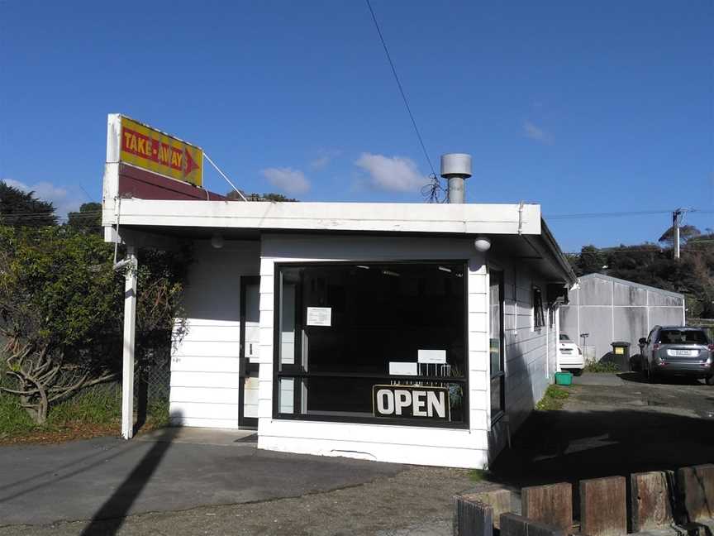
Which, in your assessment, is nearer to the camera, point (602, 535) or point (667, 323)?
point (602, 535)

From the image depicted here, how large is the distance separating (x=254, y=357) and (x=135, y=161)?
310 cm

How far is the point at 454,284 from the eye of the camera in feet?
25.7

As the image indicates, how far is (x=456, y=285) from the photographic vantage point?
7.83m

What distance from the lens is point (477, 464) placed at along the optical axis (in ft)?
24.6

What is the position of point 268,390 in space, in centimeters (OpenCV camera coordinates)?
(-108, 149, 823)

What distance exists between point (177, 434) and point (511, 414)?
184 inches

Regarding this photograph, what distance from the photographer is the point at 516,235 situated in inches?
294

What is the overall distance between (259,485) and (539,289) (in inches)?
373

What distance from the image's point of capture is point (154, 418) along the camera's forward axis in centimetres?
966

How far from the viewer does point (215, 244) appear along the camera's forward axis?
30.0 ft

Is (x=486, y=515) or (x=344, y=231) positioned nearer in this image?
(x=486, y=515)

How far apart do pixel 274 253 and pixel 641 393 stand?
11871 millimetres

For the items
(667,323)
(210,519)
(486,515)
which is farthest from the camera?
(667,323)

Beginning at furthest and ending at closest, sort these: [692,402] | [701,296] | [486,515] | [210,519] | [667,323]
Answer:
[701,296]
[667,323]
[692,402]
[210,519]
[486,515]

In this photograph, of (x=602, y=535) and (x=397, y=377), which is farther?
(x=397, y=377)

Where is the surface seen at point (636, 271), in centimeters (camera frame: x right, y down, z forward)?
(2491, 33, 6019)

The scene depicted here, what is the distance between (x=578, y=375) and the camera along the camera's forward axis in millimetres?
21953

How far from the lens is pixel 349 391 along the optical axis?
317 inches

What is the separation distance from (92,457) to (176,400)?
6.79 ft

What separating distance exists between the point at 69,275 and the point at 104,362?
1.62 metres

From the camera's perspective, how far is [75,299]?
8602 millimetres

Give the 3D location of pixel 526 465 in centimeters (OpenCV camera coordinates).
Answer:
(199, 231, 793)
